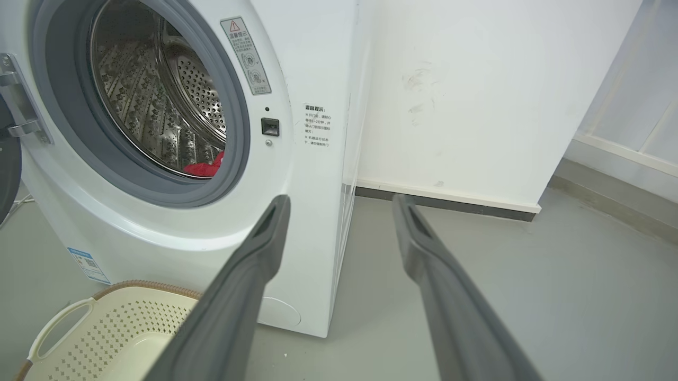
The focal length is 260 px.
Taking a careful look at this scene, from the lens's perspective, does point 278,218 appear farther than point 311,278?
No

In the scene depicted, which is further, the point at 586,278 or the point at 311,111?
the point at 586,278

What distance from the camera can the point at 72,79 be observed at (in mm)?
391

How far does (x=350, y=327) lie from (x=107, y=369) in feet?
1.626

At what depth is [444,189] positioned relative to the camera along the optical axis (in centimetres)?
96.8

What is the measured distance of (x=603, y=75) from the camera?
0.711 meters

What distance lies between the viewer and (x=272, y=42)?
0.850 ft

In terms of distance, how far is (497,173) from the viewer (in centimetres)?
89.9

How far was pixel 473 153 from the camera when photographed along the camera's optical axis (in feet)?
2.890

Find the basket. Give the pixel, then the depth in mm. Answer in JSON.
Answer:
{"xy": [105, 338], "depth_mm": 477}

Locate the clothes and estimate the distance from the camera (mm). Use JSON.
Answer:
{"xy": [207, 166], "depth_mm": 568}

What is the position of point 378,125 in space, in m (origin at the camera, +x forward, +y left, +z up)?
(0.895, -0.143, 0.210)

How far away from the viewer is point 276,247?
0.089m

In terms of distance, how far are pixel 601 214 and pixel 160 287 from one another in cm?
158.0

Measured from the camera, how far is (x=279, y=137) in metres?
0.334

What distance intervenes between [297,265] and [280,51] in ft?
1.057

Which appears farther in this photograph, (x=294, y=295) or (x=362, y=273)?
(x=362, y=273)

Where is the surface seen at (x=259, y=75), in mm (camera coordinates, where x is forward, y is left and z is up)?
(299, 89, 128)

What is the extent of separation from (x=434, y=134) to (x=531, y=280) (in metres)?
0.530
